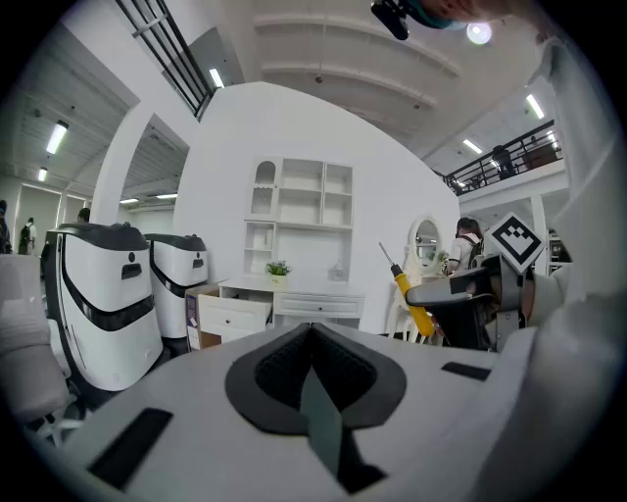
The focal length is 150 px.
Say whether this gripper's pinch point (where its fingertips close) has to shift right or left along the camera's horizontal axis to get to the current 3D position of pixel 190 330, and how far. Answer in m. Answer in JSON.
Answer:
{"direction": "left", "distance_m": 0.885}

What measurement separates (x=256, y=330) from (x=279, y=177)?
123.2 centimetres

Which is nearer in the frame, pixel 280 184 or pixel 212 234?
pixel 280 184

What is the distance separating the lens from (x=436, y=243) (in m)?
1.619

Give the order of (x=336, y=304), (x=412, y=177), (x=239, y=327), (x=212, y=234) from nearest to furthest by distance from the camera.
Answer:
(x=239, y=327), (x=336, y=304), (x=212, y=234), (x=412, y=177)

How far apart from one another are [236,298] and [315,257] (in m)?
0.846

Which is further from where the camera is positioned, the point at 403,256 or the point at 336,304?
the point at 403,256

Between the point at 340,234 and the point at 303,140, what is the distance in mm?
1231

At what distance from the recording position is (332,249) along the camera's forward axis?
1528 mm

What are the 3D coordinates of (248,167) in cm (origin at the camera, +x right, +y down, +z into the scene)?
(-72.0, -98.1, 150.4)

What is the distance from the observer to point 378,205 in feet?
5.161

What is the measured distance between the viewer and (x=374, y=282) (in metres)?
1.564

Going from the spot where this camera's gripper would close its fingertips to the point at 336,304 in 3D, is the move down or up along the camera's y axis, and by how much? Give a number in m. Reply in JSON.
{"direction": "down", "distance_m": 0.294}

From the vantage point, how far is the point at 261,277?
1.244 meters

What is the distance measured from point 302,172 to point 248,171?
624mm

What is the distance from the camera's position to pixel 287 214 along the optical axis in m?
1.512

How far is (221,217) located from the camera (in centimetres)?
148.6

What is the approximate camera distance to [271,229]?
4.462ft

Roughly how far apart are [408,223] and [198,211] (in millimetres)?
2523

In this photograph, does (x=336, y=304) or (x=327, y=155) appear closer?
(x=336, y=304)

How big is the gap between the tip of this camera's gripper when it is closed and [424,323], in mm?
157

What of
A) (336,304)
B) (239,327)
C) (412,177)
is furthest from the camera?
(412,177)

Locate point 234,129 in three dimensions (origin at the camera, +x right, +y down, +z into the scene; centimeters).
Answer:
(-100.7, -162.0, 150.5)

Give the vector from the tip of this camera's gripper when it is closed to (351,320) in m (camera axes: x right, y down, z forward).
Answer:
(0.295, 0.458, 0.914)

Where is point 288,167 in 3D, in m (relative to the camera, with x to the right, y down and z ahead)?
(-0.232, -0.894, 1.430)

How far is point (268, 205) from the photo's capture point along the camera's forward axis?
1.257 meters

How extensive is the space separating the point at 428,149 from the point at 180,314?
383.0cm
